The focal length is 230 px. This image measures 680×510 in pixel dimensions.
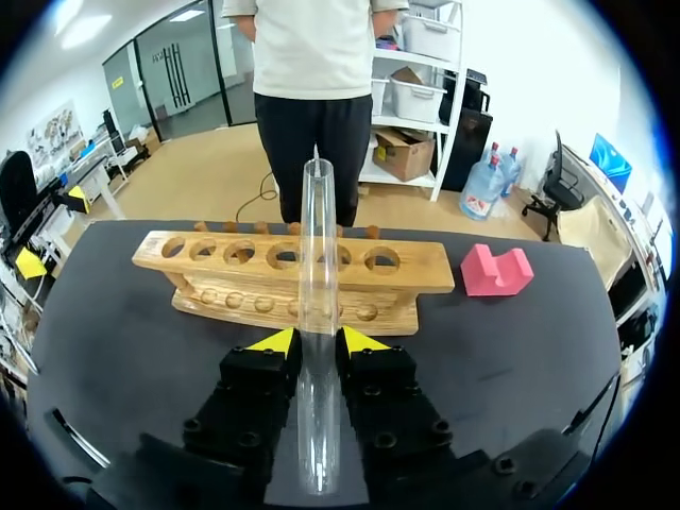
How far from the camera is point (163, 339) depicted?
17.3 centimetres

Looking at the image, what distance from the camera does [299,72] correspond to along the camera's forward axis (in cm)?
42.8

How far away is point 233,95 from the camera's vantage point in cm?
249.9

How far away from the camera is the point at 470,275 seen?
201mm

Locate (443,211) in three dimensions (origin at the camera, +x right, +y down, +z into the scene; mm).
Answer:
(830, -251, 1415)

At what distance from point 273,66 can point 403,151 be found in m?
1.015

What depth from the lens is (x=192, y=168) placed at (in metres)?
2.019

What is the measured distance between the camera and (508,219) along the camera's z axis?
1363 mm

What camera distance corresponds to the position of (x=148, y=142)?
243.9cm

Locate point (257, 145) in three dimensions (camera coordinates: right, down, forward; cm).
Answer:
(-76.0, -114.8, 225.1)

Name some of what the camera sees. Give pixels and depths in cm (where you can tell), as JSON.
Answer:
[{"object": "pink block", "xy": [496, 271], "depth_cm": 17.6}, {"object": "wooden rack", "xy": [414, 278], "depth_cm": 12.1}, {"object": "dark table", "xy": [510, 352]}, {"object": "clear test tube", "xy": [316, 276]}]

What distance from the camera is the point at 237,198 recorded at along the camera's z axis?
1.615m

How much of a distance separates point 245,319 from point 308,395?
0.114 m

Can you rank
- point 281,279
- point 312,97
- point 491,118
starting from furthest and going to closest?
1. point 491,118
2. point 312,97
3. point 281,279

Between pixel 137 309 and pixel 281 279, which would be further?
pixel 137 309

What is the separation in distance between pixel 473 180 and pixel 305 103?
1301 mm

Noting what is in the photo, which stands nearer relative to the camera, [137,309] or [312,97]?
[137,309]

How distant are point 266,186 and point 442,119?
1400 millimetres
